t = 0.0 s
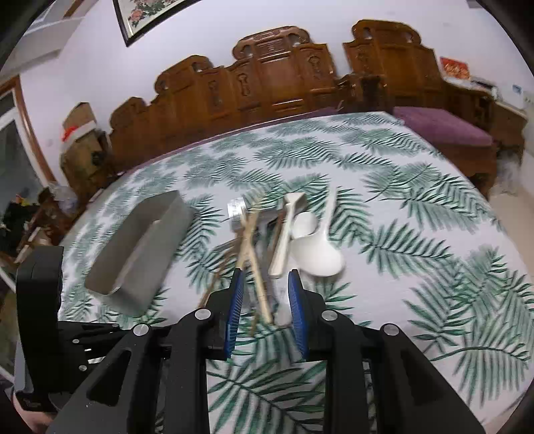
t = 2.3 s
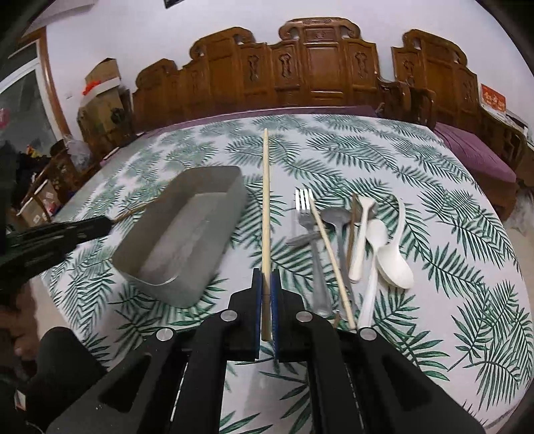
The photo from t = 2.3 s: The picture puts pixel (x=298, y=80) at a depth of 1060 mm.
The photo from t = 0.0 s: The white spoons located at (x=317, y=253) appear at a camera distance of 205 mm.
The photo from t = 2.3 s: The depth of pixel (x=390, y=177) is 315 mm.
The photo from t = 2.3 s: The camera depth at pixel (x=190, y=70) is 1190 mm.
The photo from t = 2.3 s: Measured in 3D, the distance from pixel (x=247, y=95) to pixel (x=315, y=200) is 1259 mm.
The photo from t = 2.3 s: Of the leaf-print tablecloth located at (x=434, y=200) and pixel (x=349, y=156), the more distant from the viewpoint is pixel (x=349, y=156).
